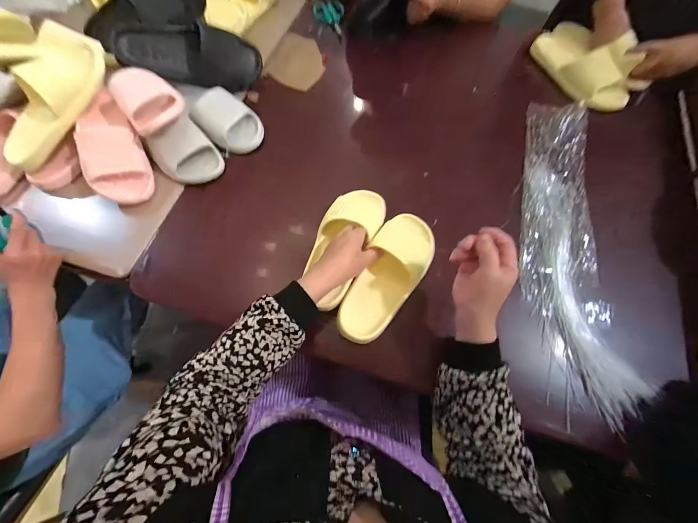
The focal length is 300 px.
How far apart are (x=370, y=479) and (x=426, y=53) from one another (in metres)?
1.07

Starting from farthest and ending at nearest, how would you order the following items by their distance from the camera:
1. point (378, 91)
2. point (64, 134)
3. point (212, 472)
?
1. point (378, 91)
2. point (64, 134)
3. point (212, 472)

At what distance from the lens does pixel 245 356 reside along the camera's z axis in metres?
0.37

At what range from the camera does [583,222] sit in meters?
0.53

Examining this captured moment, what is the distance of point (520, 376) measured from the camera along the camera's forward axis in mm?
514

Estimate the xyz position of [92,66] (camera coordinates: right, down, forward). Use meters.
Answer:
(-0.462, -0.351, 0.536)

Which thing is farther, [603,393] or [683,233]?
[683,233]

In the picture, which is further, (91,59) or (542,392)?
(91,59)

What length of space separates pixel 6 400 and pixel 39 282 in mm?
177

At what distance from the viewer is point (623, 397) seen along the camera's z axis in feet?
1.46

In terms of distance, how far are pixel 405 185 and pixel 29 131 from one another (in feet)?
3.04

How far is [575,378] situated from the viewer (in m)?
0.46

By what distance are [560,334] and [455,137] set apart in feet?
2.30

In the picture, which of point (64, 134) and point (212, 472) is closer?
point (212, 472)

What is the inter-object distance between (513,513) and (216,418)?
0.31 meters

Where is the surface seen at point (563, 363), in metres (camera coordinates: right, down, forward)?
(0.333, 0.159, 0.463)

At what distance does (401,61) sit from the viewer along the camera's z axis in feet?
3.01

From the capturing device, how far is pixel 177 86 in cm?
65.3

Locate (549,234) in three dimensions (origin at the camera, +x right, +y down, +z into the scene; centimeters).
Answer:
(36.2, -4.9, 53.7)

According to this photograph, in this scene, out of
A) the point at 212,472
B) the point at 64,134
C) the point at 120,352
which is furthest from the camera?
the point at 120,352

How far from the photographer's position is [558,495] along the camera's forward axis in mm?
639

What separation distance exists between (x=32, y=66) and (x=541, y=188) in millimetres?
929

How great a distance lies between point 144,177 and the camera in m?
0.58
